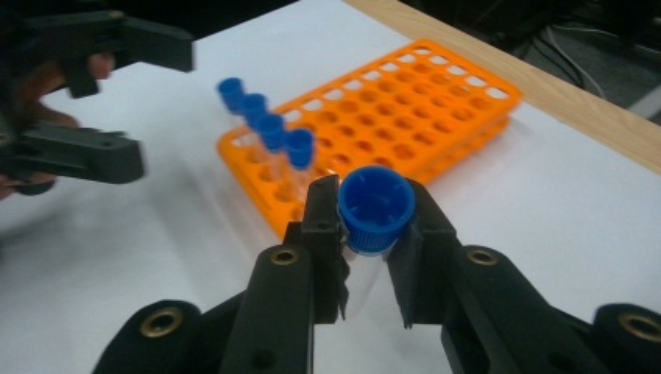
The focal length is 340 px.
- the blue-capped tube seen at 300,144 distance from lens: 7 inches
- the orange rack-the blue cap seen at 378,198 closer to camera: the blue cap
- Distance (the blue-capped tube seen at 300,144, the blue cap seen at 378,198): 4 inches
